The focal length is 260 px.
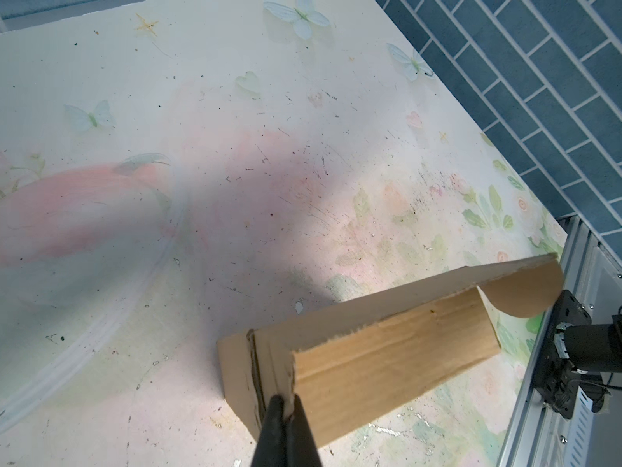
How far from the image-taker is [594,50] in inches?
20.23

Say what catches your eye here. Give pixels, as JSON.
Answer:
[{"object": "paper box", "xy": [385, 351]}]

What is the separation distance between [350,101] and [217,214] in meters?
0.291

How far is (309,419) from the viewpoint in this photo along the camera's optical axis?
117 mm

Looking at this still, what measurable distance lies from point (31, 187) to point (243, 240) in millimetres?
200

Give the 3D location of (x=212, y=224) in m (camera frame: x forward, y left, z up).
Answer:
(0.279, 0.110, 0.008)

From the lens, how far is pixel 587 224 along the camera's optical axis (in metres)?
0.639

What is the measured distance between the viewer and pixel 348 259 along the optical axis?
341 millimetres

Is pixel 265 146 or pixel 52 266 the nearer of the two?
pixel 52 266

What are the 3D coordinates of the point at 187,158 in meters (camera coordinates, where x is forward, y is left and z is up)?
(0.293, 0.143, 0.080)

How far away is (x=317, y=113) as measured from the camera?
40.7 cm

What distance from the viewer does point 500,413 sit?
0.366m

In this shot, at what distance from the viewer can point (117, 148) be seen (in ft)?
0.862

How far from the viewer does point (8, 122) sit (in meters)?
0.227

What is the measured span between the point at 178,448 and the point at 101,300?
138mm

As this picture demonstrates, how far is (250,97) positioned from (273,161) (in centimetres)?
9.5

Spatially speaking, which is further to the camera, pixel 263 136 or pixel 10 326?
pixel 263 136

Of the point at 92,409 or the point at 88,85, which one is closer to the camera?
the point at 92,409
